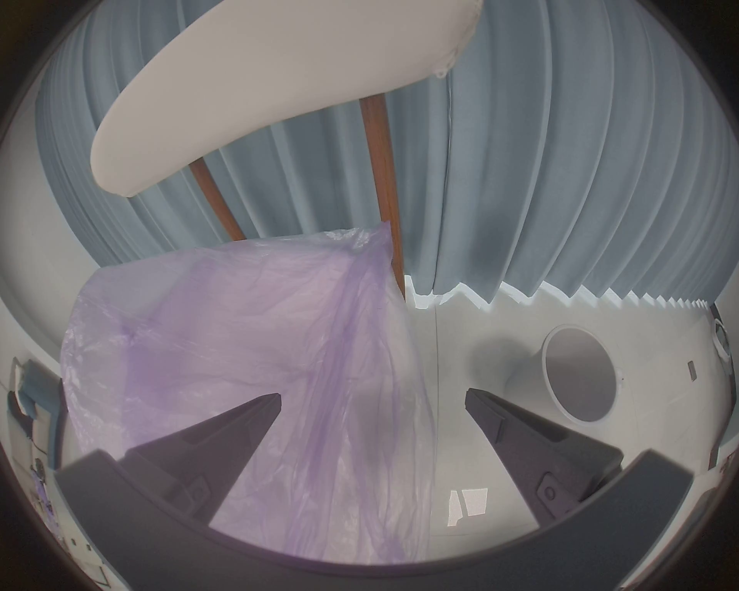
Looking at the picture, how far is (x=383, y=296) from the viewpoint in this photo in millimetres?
197

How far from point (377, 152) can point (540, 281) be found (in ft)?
2.311

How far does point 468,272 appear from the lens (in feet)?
2.201

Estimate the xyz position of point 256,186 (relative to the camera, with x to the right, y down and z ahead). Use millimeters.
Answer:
(-327, -319, 491)

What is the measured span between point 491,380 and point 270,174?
882mm

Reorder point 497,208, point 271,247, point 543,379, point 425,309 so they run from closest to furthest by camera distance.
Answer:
1. point 271,247
2. point 543,379
3. point 497,208
4. point 425,309

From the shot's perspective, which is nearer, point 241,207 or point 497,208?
point 497,208

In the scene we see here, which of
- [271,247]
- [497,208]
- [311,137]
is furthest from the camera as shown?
[497,208]

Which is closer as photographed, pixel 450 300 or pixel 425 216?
pixel 425 216

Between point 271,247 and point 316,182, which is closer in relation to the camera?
point 271,247

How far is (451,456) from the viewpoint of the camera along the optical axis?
1.328 ft

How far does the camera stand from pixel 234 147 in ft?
1.287

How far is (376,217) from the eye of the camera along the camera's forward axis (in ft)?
1.742

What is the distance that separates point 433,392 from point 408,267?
16.87 inches

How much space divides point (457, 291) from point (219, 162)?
907 millimetres

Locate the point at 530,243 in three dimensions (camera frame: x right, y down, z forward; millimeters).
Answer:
(528, -171, 527)

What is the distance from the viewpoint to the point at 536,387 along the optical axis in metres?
0.306

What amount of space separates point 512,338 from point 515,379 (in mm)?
182

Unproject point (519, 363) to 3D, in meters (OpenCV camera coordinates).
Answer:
(0.484, 0.216, 0.524)

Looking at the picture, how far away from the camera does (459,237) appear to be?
1.721ft

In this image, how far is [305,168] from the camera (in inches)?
17.06

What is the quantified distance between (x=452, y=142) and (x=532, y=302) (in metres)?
0.667

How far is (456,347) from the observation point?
600 mm
